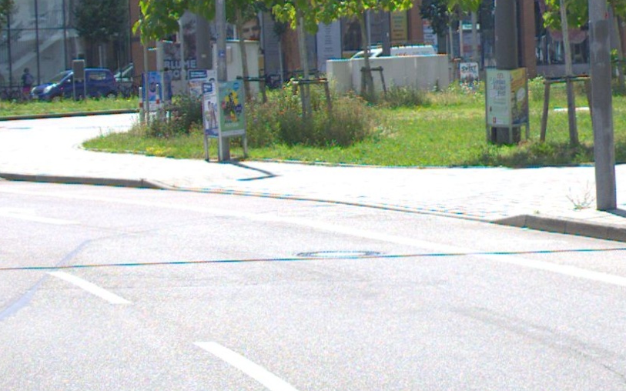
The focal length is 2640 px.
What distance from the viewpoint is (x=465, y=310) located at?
57.2 feet

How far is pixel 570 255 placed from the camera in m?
22.5

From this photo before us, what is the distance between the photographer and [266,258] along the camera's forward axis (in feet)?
74.0

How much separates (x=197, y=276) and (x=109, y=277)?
0.69 m

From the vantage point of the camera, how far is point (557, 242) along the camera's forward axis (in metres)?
24.4

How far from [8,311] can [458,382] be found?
508 centimetres

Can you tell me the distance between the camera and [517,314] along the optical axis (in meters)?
17.2

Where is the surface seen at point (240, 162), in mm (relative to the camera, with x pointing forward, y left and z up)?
(42519, 1164, 538)

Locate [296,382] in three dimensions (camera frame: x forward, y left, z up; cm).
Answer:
(1331, 8, -93)

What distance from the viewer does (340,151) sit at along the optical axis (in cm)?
4247

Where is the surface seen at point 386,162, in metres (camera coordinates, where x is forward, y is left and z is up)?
(38.79, -1.09, 0.48)

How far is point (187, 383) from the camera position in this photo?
13417mm

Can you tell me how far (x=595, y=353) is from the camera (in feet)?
48.1

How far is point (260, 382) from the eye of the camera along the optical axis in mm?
13404
